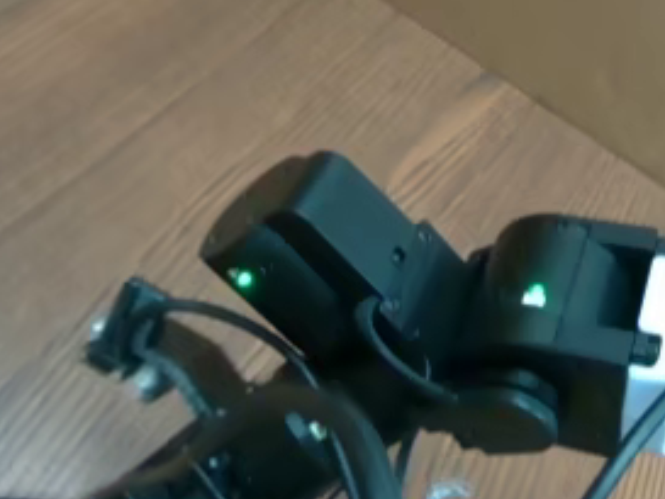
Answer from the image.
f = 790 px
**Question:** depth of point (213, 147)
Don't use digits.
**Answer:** twenty-nine inches

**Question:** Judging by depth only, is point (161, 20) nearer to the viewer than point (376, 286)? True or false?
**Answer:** false

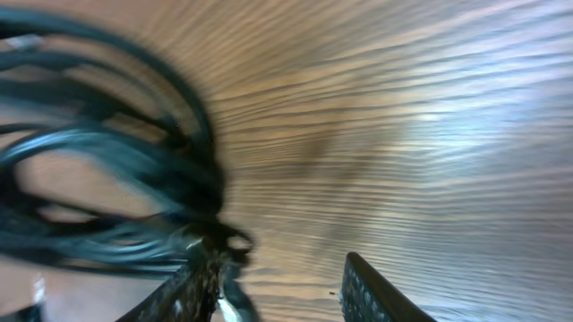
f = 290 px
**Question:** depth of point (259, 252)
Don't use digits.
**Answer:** ten inches

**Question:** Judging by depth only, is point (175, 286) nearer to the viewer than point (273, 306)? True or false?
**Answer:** true

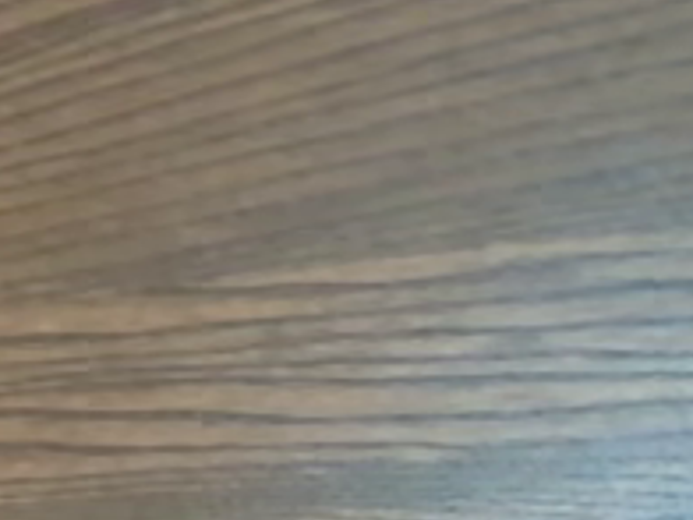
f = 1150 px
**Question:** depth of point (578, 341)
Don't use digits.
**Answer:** eleven inches

